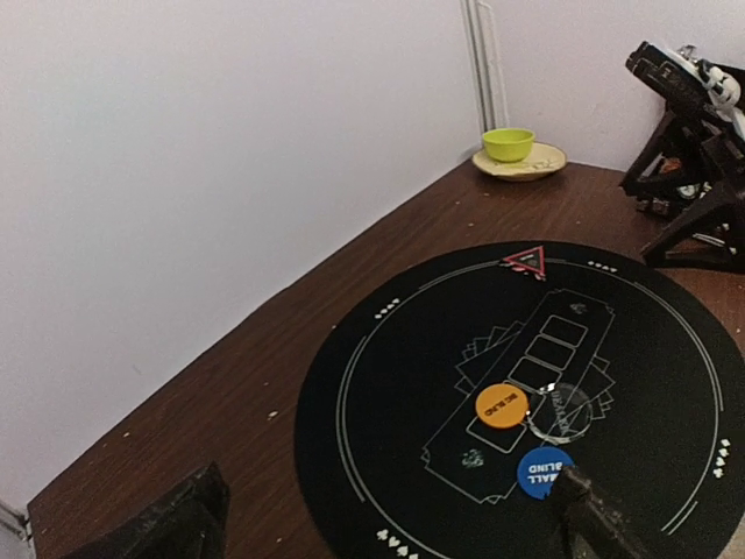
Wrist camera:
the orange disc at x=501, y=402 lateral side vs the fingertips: right
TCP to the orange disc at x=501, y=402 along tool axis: 207 mm
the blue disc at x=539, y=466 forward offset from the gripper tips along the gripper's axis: 136 mm
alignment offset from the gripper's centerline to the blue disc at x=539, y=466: 126 mm right and 161 mm down
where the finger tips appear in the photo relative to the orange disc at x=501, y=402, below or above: below
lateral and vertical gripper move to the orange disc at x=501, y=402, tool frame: 106 mm right and 148 mm down
